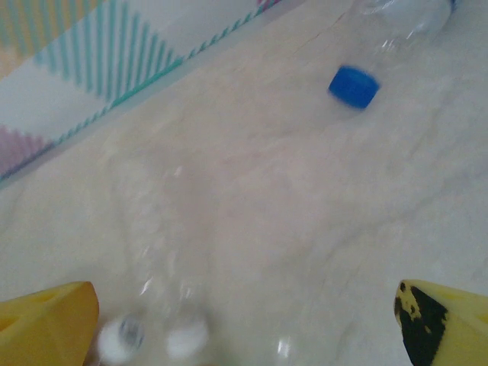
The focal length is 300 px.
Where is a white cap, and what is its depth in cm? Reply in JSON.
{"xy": [120, 337], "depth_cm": 21.9}
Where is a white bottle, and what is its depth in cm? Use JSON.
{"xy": [383, 30], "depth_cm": 22.6}
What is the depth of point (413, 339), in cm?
8.4
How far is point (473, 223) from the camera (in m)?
0.196
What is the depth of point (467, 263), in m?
0.195
